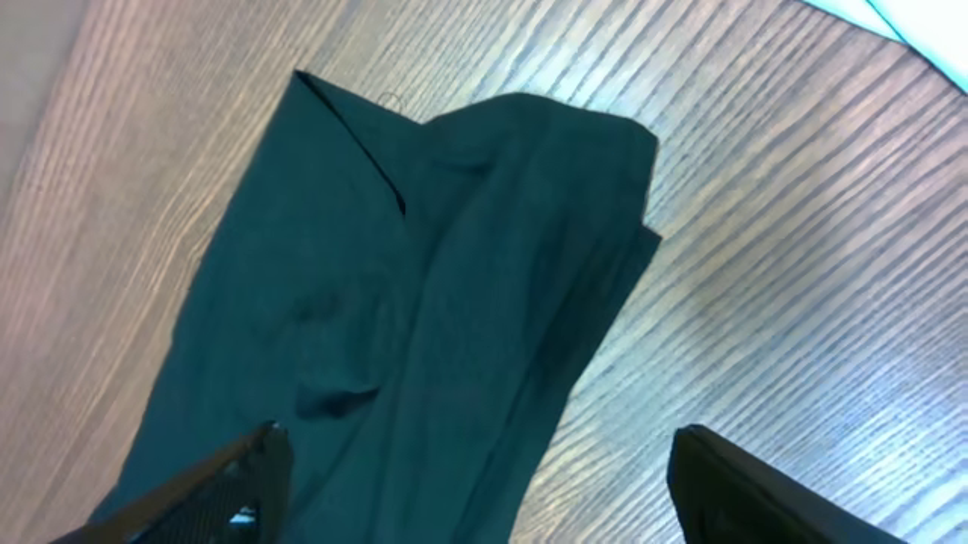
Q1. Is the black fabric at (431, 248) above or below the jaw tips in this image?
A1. Above.

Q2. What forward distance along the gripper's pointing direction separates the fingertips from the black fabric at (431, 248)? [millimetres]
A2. 181 mm.

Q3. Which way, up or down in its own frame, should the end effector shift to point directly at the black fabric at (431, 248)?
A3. Down.

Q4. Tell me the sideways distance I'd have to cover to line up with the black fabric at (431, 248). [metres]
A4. Left by 0.03 m.

